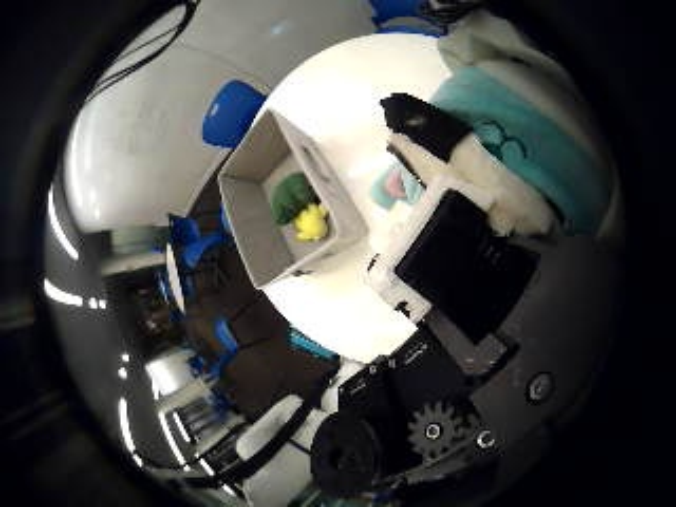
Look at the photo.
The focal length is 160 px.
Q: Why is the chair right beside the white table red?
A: The chair beside the white table is blue, not red.
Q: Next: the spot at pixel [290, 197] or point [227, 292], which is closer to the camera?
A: The spot at pixel [290, 197].
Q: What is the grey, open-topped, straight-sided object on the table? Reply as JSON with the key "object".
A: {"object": "box"}
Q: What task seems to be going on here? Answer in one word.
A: Sorting
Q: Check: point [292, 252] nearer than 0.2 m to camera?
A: No.
